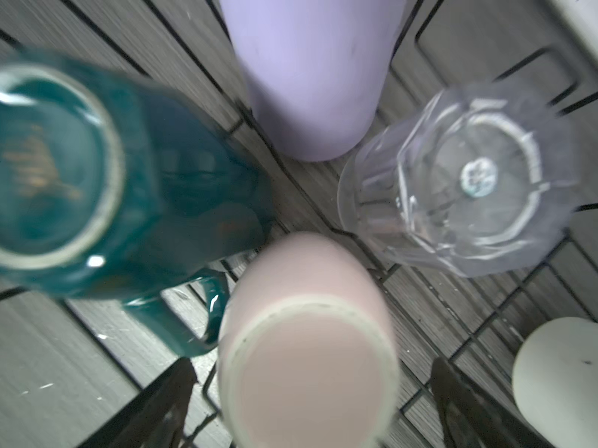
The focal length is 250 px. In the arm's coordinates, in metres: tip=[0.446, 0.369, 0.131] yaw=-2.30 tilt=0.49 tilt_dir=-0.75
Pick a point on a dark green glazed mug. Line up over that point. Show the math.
Dark green glazed mug: pixel (117, 192)
Going straight down, the gripper lands at: (310, 369)
Error right in the image ≈ -0.047 m
Error up in the image ≈ 0.057 m
Image right, in the arm's axes = (cos(yaw), sin(yaw)) = (cos(-2.30), sin(-2.30)) = (-0.666, -0.746)
Image up, in the arm's axes = (-sin(yaw), cos(yaw)) = (0.746, -0.666)
Move = error right * image right + error up * image up = -0.047 * (-0.666, -0.746) + 0.057 * (0.746, -0.666) = (0.074, -0.003) m
New position = tip + move = (0.446, 0.369) + (0.074, -0.003) = (0.520, 0.366) m
Distance to move = sqrt(0.074^2 + (-0.003)^2) = 0.074 m
Already lined up (within 0.02 m)? 0.074 >= 0.02, so no
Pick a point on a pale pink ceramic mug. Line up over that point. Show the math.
Pale pink ceramic mug: pixel (298, 304)
Going straight down, the gripper lands at: (310, 369)
Error right in the image ≈ -0.003 m
Error up in the image ≈ 0.028 m
Image right, in the arm's axes = (cos(yaw), sin(yaw)) = (cos(-2.30), sin(-2.30)) = (-0.666, -0.746)
Image up, in the arm's axes = (-sin(yaw), cos(yaw)) = (0.746, -0.666)
Move = error right * image right + error up * image up = -0.003 * (-0.666, -0.746) + 0.028 * (0.746, -0.666) = (0.023, -0.016) m
New position = tip + move = (0.446, 0.369) + (0.023, -0.016) = (0.469, 0.353) m
Distance to move = sqrt(0.023^2 + (-0.016)^2) = 0.028 m
Already lined up (within 0.02 m)? 0.028 >= 0.02, so no
